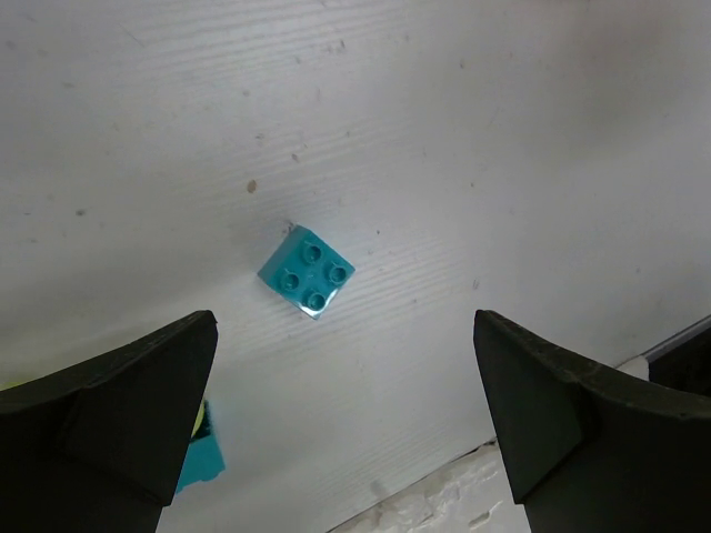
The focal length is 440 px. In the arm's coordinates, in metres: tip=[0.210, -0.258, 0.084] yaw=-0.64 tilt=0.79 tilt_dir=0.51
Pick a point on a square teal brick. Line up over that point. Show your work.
Square teal brick: at (304, 271)
Spot straight below the gripper: (300, 289)
Error right in the picture ≈ 0.002 m
Error up in the picture ≈ 0.008 m
Picture right, in the arm's axes = (cos(yaw), sin(yaw)) = (cos(-0.64), sin(-0.64)) = (0.802, -0.597)
Picture up, in the arm's axes = (-sin(yaw), cos(yaw)) = (0.597, 0.802)
Move = error right · picture right + error up · picture up = 0.002 · (0.802, -0.597) + 0.008 · (0.597, 0.802) = (0.006, 0.005) m
Target = tip + move = (0.210, -0.258) + (0.006, 0.005) = (0.216, -0.253) m
Length of the move = √(0.006² + 0.005²) = 0.008 m
Lined up already (within 0.02 m)? 0.008 < 0.02, so yes
